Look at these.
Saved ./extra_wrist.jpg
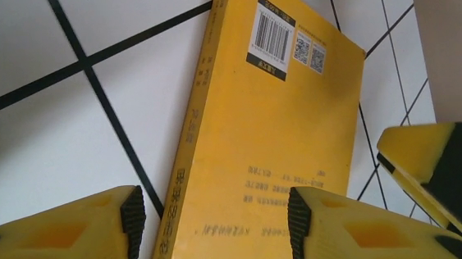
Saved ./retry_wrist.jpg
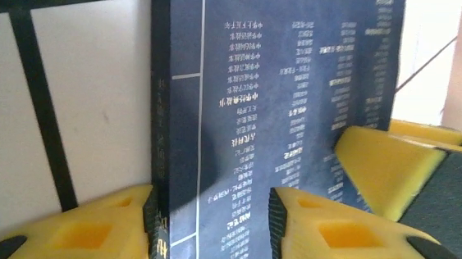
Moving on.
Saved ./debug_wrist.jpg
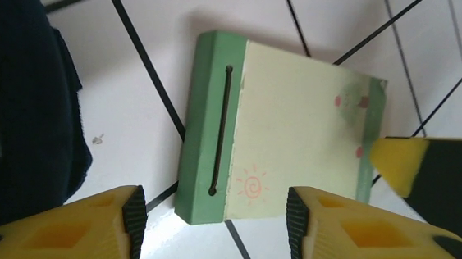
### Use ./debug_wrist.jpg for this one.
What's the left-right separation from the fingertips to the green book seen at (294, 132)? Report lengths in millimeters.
right: 46 mm

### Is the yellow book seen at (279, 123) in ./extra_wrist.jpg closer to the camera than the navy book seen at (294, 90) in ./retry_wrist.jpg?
no

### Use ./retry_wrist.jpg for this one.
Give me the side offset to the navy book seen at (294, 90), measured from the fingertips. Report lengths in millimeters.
right: 29 mm

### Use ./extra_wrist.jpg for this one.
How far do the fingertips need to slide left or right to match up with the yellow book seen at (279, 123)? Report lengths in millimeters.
right: 36 mm

